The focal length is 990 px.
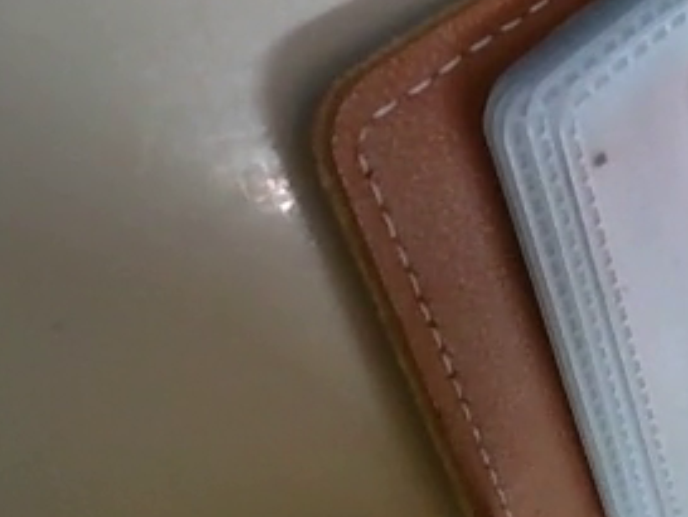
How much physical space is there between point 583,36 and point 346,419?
36 millimetres

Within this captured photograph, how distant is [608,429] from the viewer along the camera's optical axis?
0.288 ft

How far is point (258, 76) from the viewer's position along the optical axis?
6.6cm

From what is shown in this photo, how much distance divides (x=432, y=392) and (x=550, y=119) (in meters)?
0.026

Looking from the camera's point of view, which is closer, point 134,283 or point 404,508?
point 134,283

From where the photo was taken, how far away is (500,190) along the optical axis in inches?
3.01

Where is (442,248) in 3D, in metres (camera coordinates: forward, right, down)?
(0.077, 0.008, -0.001)

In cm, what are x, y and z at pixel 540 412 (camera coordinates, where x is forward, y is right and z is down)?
(8.9, 1.8, 1.4)

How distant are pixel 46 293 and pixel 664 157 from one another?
4.7cm

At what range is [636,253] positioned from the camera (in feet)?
0.260

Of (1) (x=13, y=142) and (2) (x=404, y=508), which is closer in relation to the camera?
(1) (x=13, y=142)

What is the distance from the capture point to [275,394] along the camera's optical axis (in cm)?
7.8

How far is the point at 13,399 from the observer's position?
0.066 meters

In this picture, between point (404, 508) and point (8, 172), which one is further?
point (404, 508)

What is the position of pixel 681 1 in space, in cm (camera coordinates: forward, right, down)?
(7.3, 2.6, -2.0)

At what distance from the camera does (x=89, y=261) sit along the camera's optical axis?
0.065 metres

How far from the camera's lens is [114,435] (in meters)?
0.072

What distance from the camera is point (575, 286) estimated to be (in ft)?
0.257

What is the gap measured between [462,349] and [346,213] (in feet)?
0.054

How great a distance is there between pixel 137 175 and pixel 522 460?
0.046 meters
